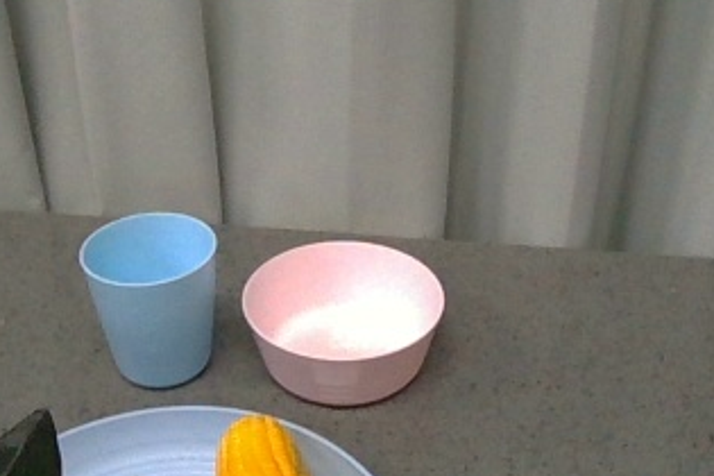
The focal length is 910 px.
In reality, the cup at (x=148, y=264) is 0.067 m wide.
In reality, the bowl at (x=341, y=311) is 0.113 m wide.
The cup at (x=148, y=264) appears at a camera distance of 0.551 m.
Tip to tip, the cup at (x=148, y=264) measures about 0.103 m.
